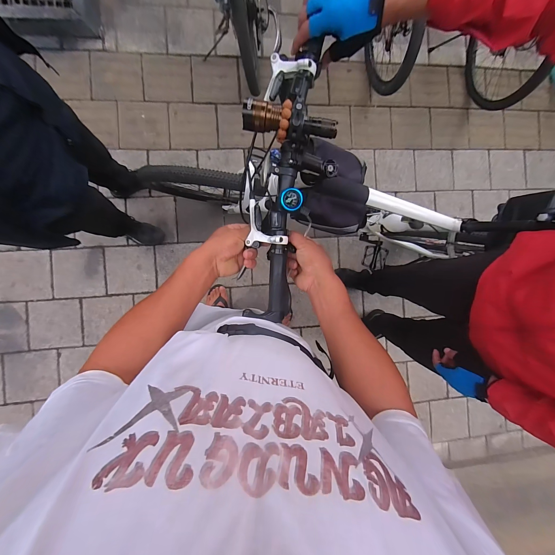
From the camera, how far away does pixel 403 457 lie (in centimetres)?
26.7

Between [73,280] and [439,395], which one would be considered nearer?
[73,280]

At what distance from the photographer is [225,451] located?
0.618 ft

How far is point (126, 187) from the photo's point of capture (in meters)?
1.196

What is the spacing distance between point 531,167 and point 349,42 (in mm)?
1721

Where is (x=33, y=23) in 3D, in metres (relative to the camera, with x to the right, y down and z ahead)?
(-1.148, -1.193, 1.199)

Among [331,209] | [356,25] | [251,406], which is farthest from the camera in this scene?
[331,209]

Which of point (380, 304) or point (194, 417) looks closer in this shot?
point (194, 417)

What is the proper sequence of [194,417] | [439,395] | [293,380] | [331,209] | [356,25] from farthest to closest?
1. [439,395]
2. [331,209]
3. [356,25]
4. [293,380]
5. [194,417]

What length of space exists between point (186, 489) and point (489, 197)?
6.282 feet

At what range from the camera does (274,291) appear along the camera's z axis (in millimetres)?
487

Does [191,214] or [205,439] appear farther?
[191,214]

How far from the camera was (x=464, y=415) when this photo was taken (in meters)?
1.516

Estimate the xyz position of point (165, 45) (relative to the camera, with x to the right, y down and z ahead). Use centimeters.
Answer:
(-57.0, -118.3, 130.0)

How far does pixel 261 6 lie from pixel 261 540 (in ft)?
5.104

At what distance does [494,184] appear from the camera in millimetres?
1463

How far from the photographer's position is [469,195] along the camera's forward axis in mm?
1469

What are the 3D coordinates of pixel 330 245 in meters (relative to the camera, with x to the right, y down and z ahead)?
(0.298, -0.180, 1.430)

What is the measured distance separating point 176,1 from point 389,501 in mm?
1993

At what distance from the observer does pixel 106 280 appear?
1276 mm

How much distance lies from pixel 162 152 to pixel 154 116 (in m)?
0.178

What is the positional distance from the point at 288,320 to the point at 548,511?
5.171 feet

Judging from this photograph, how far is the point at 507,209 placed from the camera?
74.8cm
